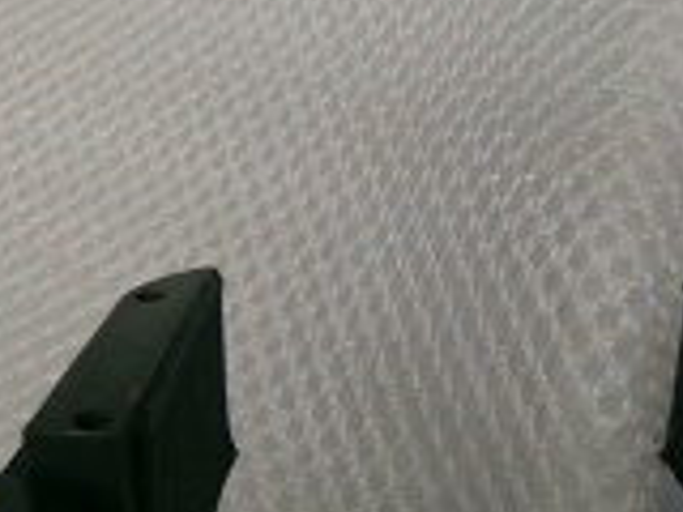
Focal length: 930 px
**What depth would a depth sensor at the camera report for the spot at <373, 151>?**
5.9 in

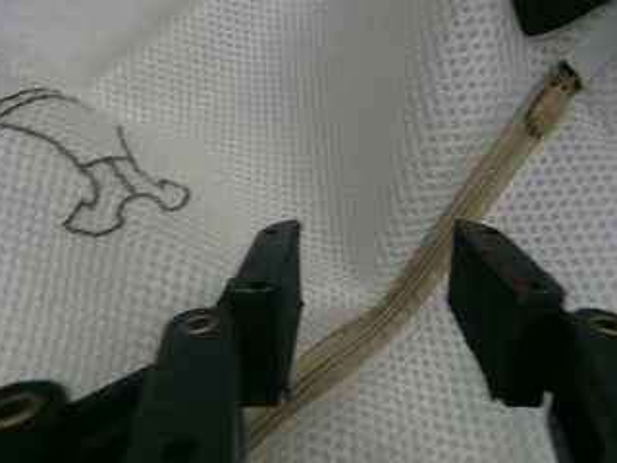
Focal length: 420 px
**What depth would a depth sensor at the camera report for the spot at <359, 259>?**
6.5 in

